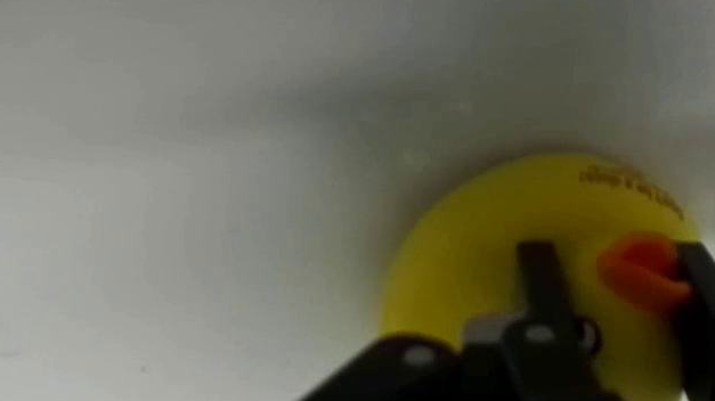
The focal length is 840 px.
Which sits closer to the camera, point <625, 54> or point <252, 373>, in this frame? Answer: point <625, 54>
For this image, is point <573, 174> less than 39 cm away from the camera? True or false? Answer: true
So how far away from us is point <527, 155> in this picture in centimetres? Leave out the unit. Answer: 16.9
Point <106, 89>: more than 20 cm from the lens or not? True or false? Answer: false
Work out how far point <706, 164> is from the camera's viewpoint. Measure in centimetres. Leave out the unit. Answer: 16.9
